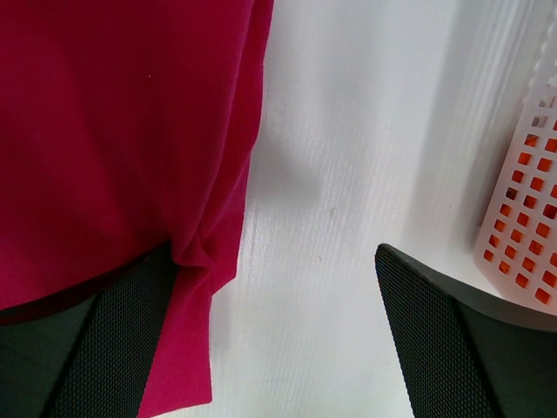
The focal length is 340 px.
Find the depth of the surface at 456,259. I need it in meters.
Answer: 0.238 meters
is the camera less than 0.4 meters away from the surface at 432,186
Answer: yes
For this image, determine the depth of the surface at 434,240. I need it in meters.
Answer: 0.224 meters
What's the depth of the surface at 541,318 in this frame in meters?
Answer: 0.073 meters
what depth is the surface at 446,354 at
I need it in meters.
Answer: 0.087 meters
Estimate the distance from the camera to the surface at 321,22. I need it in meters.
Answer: 0.148 meters
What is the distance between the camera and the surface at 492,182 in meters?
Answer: 0.220 meters
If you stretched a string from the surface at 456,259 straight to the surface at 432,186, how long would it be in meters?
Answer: 0.067 meters
